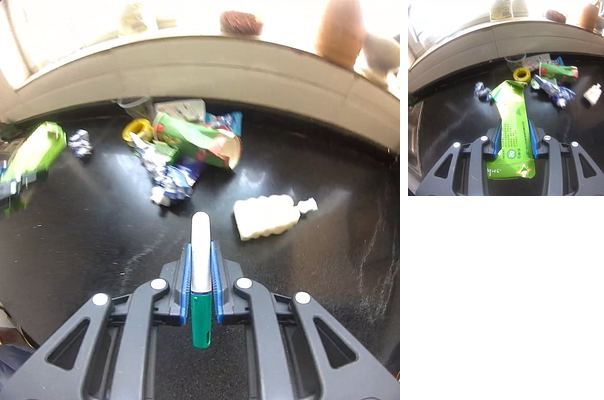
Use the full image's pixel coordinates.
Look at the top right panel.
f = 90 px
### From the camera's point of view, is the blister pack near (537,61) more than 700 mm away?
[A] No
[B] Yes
[A] No

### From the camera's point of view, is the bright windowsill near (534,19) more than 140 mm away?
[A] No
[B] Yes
[B] Yes

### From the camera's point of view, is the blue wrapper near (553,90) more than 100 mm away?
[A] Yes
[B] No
[A] Yes

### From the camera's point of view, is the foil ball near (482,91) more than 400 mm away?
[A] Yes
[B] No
[B] No

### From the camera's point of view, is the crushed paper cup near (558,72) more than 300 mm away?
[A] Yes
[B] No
[B] No

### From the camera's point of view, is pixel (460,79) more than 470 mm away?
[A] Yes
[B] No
[B] No

